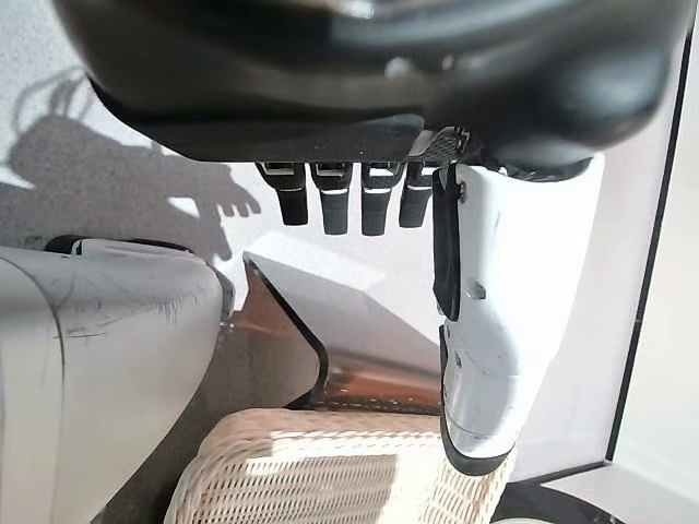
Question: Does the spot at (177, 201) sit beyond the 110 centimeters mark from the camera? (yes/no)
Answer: No.

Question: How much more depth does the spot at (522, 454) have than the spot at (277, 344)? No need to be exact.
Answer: About 49 centimeters.

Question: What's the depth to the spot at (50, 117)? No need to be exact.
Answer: About 44 centimeters.

